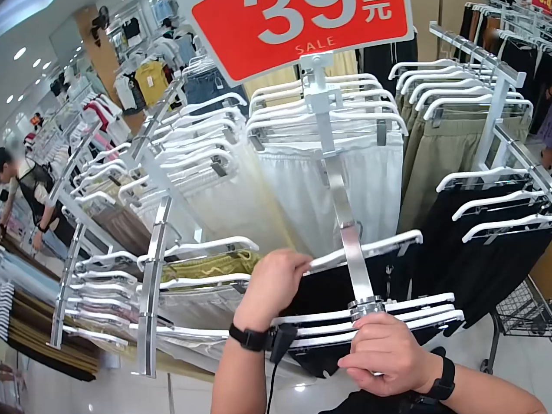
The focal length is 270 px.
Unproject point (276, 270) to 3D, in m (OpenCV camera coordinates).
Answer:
(-0.001, 0.099, 0.409)

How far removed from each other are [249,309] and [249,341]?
50 mm

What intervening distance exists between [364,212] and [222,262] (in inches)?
15.86

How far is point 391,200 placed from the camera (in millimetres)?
649

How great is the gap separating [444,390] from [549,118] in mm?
2101

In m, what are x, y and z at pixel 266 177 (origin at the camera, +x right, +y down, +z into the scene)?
(-0.027, -0.077, 0.696)

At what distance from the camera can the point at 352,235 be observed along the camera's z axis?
15.51 inches

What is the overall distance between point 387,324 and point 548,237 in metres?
0.581

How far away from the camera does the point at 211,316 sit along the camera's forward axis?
682mm

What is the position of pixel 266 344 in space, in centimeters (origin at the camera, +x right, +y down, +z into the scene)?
(-2.4, 21.5, 38.5)

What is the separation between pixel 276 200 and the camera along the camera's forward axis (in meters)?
0.751

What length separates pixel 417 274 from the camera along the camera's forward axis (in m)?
0.866

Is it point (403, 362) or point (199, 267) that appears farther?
point (199, 267)

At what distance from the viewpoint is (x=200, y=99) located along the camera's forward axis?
1.693m

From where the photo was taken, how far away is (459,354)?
104.8 cm

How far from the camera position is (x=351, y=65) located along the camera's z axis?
1.546 meters

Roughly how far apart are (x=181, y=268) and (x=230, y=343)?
344mm

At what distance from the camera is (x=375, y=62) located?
5.150 ft

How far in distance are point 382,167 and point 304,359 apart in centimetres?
60.8
